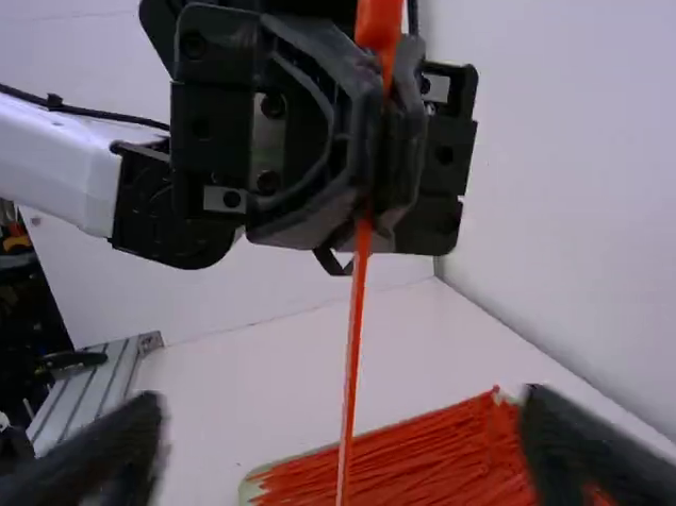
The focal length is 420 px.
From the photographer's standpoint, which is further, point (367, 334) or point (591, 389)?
point (367, 334)

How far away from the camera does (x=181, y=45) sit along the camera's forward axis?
126mm

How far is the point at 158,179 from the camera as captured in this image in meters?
0.22

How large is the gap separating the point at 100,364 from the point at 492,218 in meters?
0.76

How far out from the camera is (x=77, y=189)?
22.2 cm

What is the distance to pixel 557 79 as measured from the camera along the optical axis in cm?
56.6

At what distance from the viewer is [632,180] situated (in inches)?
19.23

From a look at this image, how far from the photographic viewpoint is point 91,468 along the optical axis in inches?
2.71

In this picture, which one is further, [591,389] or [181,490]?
[591,389]

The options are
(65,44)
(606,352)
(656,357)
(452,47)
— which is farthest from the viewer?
(452,47)

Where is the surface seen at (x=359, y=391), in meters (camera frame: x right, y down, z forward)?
(0.032, 0.211, 0.631)

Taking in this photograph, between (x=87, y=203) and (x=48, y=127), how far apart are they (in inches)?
1.80

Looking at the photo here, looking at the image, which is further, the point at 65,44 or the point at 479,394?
the point at 65,44

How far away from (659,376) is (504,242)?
313 mm

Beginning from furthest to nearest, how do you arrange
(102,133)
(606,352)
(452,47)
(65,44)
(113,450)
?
1. (452,47)
2. (65,44)
3. (606,352)
4. (102,133)
5. (113,450)

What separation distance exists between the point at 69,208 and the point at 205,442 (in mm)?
451

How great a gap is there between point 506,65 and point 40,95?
2.447 ft

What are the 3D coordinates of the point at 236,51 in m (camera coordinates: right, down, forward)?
(-0.031, -0.061, 0.127)

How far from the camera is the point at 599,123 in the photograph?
51.8cm

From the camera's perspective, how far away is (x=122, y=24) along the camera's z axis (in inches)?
26.57

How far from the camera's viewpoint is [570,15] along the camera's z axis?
0.53 metres

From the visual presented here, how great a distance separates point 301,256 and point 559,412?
2.625ft

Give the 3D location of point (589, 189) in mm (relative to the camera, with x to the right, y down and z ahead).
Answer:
(335, -84, 551)
